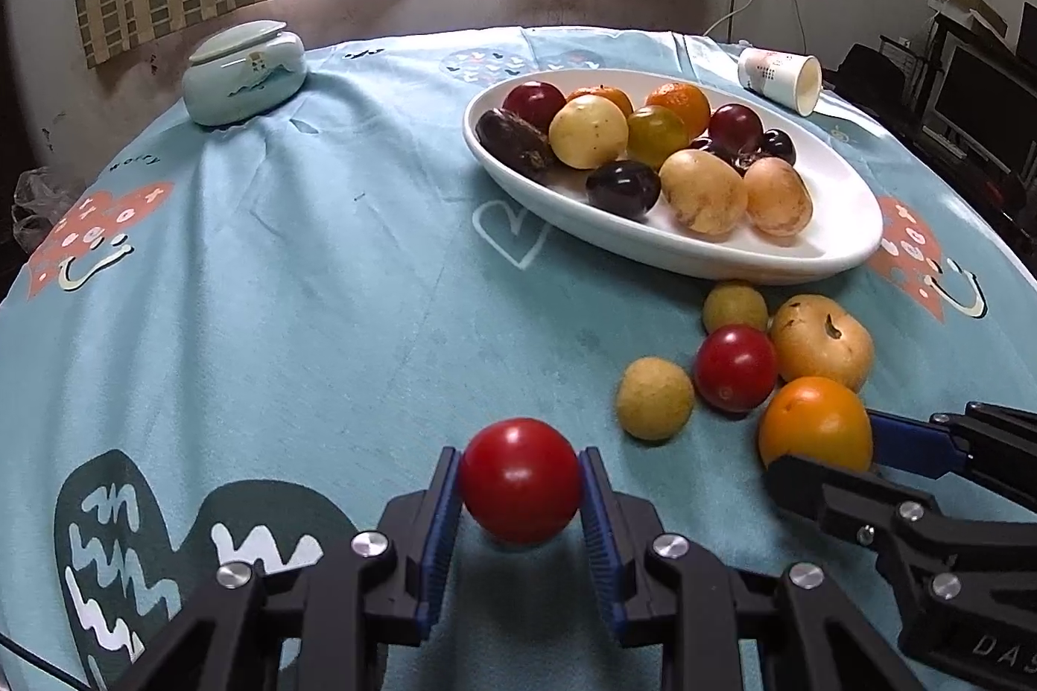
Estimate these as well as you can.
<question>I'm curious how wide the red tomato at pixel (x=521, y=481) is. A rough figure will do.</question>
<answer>3 centimeters</answer>
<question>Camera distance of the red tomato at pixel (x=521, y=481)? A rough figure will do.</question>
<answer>10 centimeters</answer>
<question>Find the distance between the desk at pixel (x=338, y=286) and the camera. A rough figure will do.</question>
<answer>19 centimeters</answer>
